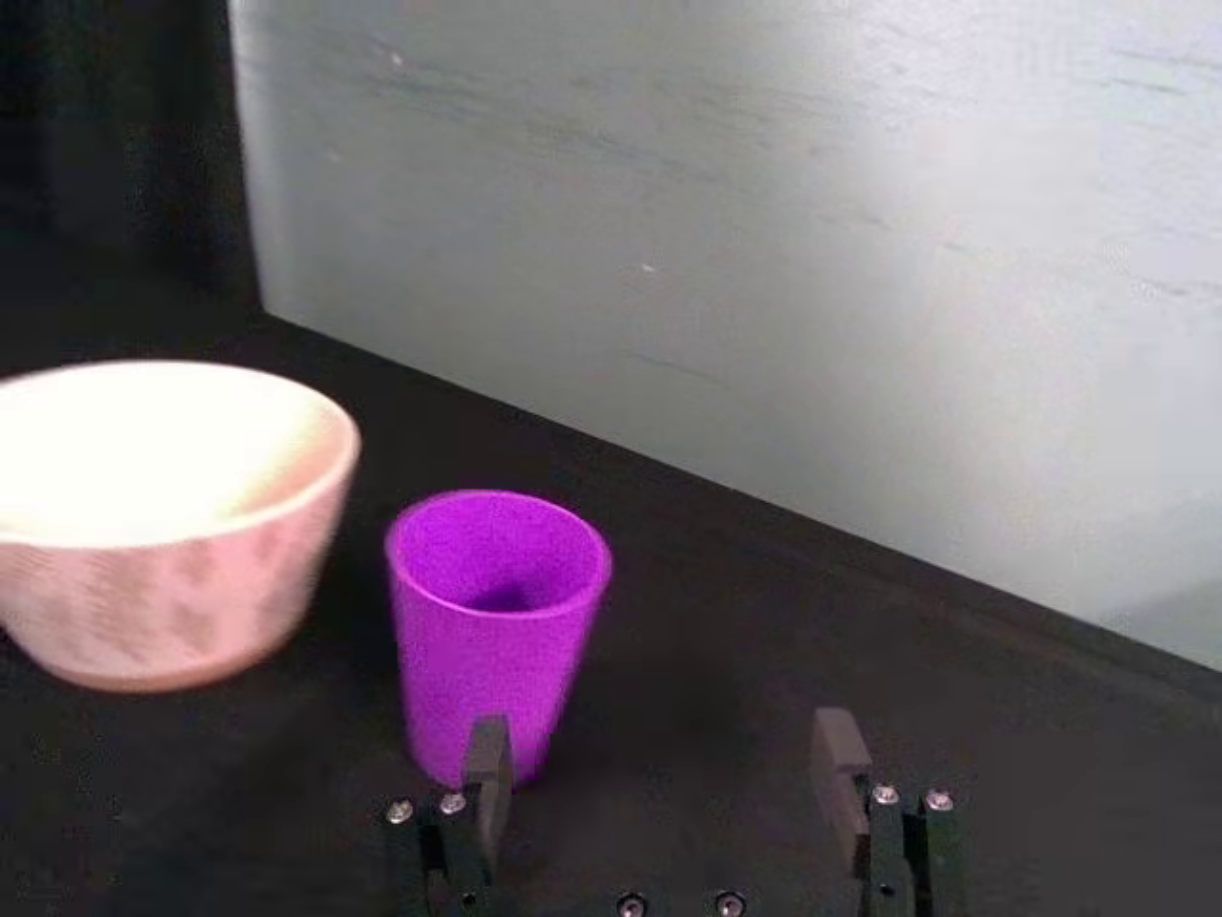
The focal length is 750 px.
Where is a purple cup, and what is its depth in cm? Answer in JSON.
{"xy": [499, 574], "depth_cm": 25.9}
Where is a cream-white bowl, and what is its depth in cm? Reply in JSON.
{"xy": [172, 491], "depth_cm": 31.6}
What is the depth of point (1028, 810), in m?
0.28
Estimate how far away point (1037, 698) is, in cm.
33.6
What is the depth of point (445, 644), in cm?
20.2
